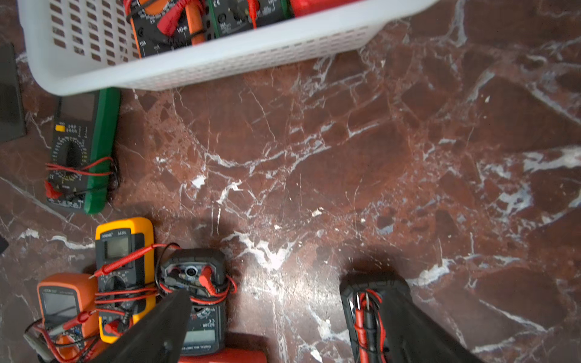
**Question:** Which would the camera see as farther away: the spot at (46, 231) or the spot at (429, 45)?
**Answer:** The spot at (46, 231)

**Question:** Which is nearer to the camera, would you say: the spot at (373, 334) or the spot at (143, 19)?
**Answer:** The spot at (373, 334)

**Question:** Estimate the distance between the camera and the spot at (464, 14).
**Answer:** 19.8 centimeters

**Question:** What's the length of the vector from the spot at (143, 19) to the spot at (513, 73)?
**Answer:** 37.9 centimeters

